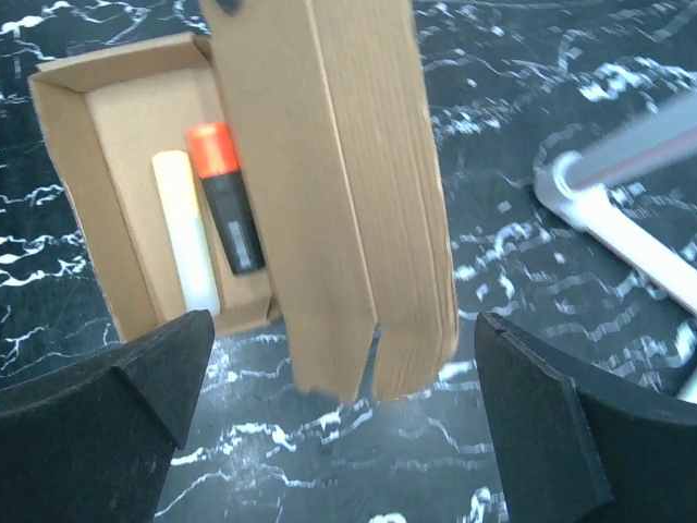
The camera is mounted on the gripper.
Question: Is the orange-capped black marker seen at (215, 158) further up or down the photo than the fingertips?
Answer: up

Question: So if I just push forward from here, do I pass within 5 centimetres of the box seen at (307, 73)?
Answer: yes

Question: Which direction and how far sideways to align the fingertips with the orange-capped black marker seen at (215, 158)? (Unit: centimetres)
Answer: 9.2 centimetres to the left

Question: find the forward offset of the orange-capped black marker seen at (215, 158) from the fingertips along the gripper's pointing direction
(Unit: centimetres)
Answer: 18.1 centimetres

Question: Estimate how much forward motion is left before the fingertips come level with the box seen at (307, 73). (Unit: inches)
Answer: 4.7 inches

